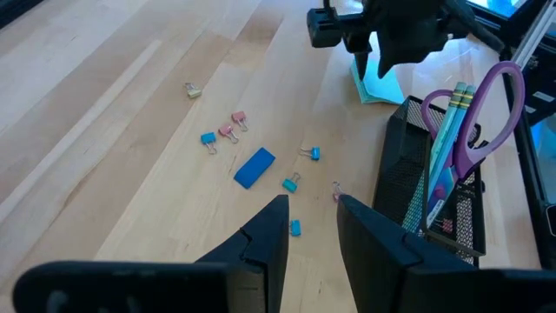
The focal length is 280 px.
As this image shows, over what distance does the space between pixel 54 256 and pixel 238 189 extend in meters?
0.16

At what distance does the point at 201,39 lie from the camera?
15.44 inches

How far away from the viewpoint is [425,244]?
67mm

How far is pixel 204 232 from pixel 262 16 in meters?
0.36

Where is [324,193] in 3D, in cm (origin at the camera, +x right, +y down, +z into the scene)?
(5.0, 3.8, 31.8)

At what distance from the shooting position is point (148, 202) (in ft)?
0.86

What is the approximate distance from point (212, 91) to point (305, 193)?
0.17 meters

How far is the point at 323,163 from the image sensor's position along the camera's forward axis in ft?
1.11

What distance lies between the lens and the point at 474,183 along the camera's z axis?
0.912ft

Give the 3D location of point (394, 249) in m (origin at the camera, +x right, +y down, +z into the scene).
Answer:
(0.026, 0.021, 0.064)

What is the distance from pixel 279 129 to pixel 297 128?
0.080ft

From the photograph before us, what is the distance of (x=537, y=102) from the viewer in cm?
65.4

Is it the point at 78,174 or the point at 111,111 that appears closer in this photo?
the point at 78,174

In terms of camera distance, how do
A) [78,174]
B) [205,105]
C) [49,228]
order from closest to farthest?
[49,228]
[78,174]
[205,105]

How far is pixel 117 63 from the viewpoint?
0.34 m

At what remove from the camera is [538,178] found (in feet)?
1.34

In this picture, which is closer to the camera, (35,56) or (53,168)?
(53,168)

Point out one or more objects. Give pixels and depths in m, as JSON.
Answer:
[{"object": "blue block", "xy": [254, 167], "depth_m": 0.308}]
